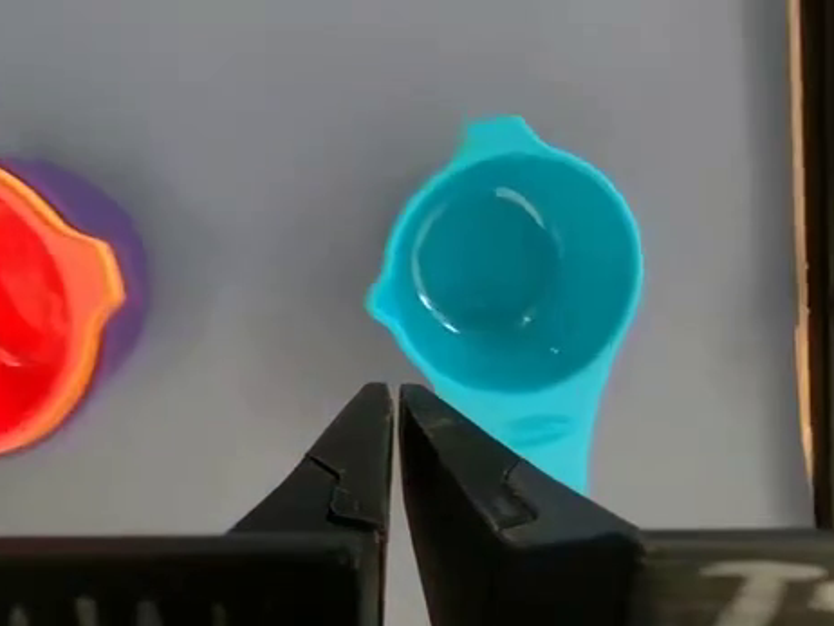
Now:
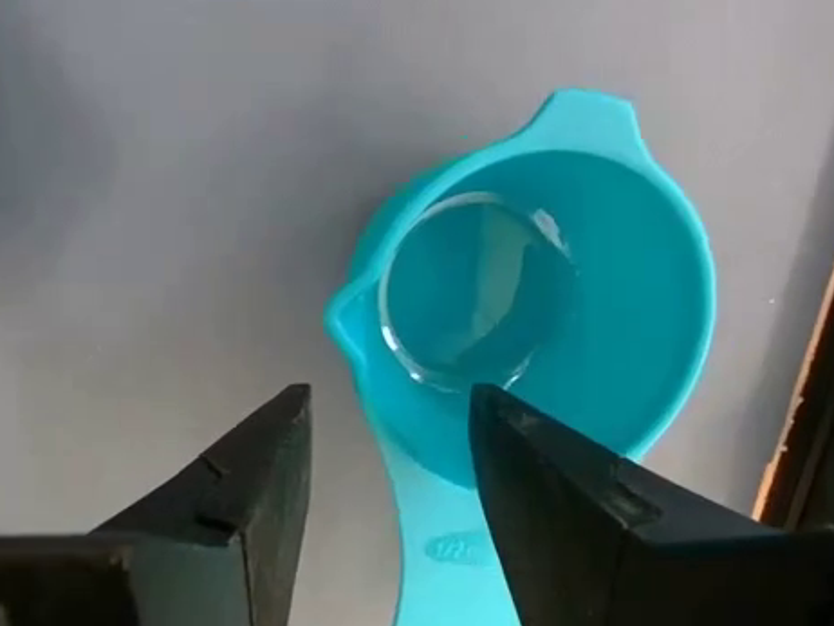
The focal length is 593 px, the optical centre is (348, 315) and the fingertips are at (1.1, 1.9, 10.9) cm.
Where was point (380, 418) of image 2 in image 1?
[421, 361]
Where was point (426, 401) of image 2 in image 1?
[458, 341]
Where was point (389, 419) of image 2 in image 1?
[428, 360]
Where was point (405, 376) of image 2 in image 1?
[439, 327]
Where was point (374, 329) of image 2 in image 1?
[411, 301]
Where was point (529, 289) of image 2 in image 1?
[529, 244]
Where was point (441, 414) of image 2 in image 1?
[469, 347]
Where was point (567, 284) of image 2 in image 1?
[553, 235]
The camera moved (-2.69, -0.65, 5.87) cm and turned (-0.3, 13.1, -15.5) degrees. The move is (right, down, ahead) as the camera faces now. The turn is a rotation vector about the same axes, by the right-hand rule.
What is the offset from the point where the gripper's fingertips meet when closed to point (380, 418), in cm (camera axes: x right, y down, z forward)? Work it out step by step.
Match in image 1: (421, 361)
Lens distortion: small
Corrected for the turn = (421, 361) rotated by (0.3, -13.1, 15.5) degrees = (272, 357)
Parallax in x = 272 - 380 = -108 px
Pixels from centre = 272 - 348 = -76 px
Depth = (focal length * move right - pixels from centre * move ahead) / parallax = (593 * (-2.69) - (-76) * 5.87) / (-108) = (-1595.17 - (-446.12)) / (-108) = -1149.05 / (-108) = 10.6 cm
Right of the camera = (x - centre x) * depth / focal length = (380 - 348) * 10.6 / 593 = 0.6 cm
Down from the camera = (y - centre y) * depth / focal length = (418 - 315) * 10.6 / 593 = 1.8 cm
Offset = (right, down, depth) - fingertips = (0.6, 1.8, 10.6) - (1.1, 1.9, 10.9) = (-0.5, -0.1, -0.3) cm
Would the fingertips close on that exact spot? yes
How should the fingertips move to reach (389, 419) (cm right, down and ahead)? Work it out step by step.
Match in image 1: (428, 360)
Lens distortion: small
Corrected for the turn = (428, 360) rotated by (0.3, -13.1, 15.5) degrees = (279, 358)
Parallax in x = 279 - 389 = -110 px
Pixels from centre = 279 - 348 = -69 px
Depth = (focal length * move right - pixels from centre * move ahead) / parallax = (593 * (-2.69) - (-69) * 5.87) / (-110) = (-1595.17 - (-405.03)) / (-110) = -1190.14 / (-110) = 10.8 cm
Right of the camera = (x - centre x) * depth / focal length = (389 - 348) * 10.8 / 593 = 0.7 cm
Down from the camera = (y - centre y) * depth / focal length = (419 - 315) * 10.8 / 593 = 1.9 cm
Offset = (right, down, depth) - fingertips = (0.7, 1.9, 10.8) - (1.1, 1.9, 10.9) = (-0.4, 0.0, -0.1) cm
Would the fingertips close on that exact spot? yes
